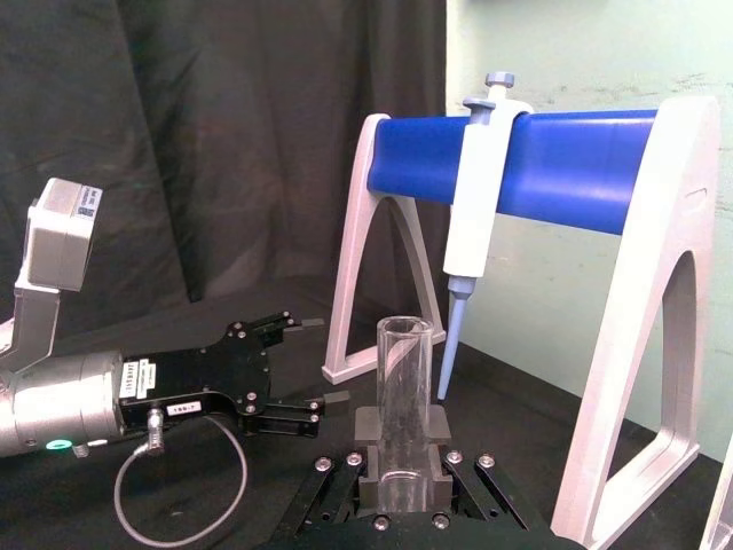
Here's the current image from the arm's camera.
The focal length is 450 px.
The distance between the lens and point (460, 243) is 31.2 cm.
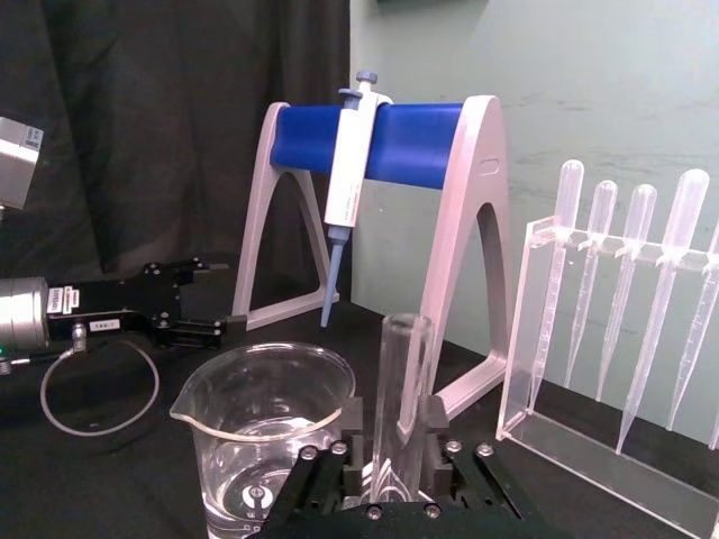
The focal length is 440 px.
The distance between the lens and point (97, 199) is 71.5 cm.
